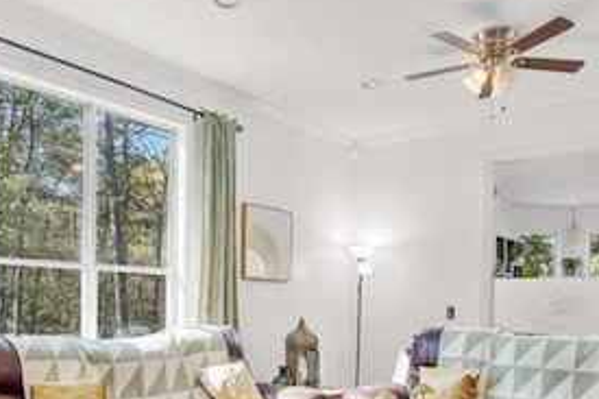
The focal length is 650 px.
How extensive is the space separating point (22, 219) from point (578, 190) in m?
6.99

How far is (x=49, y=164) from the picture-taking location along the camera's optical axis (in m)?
3.91

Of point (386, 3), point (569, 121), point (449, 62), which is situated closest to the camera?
point (386, 3)

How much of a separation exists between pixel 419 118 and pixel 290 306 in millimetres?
1971

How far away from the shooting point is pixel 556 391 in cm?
382

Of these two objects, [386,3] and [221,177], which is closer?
[386,3]

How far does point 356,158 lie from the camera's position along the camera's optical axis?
256 inches

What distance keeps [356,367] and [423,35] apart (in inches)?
133

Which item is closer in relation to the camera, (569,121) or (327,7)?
(327,7)

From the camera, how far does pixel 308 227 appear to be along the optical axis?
583 cm

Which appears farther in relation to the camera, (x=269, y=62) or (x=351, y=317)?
(x=351, y=317)

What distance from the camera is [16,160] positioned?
375 cm

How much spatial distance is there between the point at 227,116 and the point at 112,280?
5.22ft

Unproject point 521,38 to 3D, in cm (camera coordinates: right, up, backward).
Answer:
(118, 84, -366)

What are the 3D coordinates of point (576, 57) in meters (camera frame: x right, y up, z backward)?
(1.76, 0.87, -4.36)

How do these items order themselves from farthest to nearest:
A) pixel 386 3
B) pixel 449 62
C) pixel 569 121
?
pixel 569 121, pixel 449 62, pixel 386 3

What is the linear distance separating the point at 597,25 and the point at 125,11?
2646 millimetres

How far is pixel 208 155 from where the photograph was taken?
4.74 meters

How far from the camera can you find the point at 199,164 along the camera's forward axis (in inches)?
186

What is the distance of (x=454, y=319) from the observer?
5.67 meters

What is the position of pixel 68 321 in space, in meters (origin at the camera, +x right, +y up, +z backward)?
(-1.41, -0.75, -3.88)

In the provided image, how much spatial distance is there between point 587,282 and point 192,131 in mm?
3480

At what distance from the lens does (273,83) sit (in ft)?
16.3
